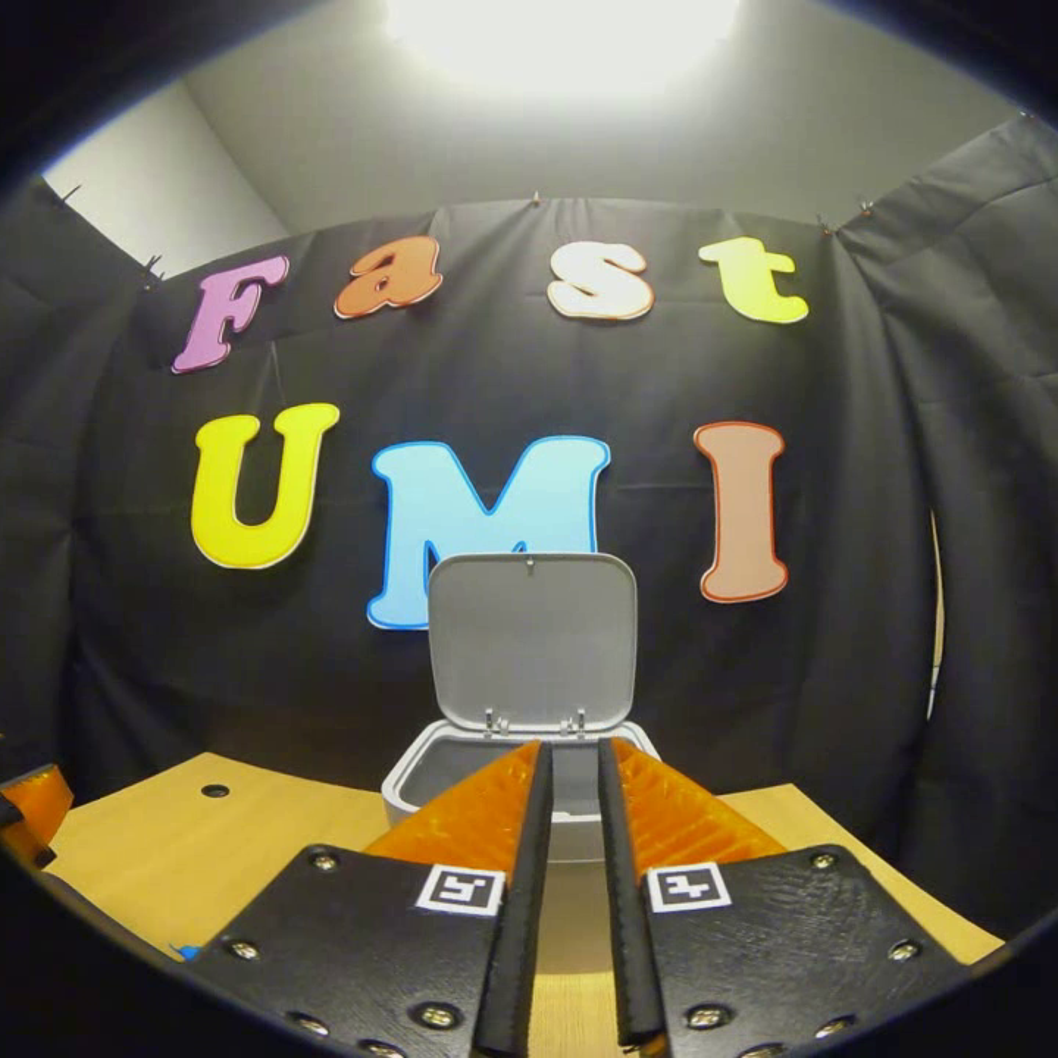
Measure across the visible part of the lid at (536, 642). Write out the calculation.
Real size: about 19.0 cm
Edge pixels: (429, 642), (635, 642)
Apparent size = 635 - 429 = 206 px
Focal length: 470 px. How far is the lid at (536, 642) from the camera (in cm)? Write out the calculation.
Distance from the camera = focal length * real size / apparent size = 470 * 19.0 / 206 = 43.3 cm
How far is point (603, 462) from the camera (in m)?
0.636
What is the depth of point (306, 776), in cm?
63.8
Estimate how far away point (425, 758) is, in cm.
34.6
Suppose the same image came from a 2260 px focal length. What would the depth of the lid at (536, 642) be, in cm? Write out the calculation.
Distance from the camera = focal length * real size / apparent size = 2260 * 19.0 / 206 = 208.4 cm
